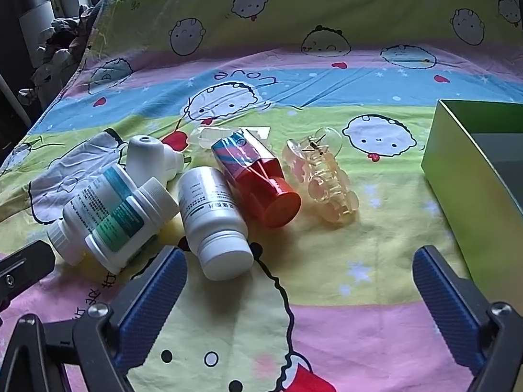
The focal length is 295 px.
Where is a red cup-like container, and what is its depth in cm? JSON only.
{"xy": [260, 180], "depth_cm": 20.6}
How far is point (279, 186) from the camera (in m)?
0.204
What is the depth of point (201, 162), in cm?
29.2
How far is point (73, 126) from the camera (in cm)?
37.4
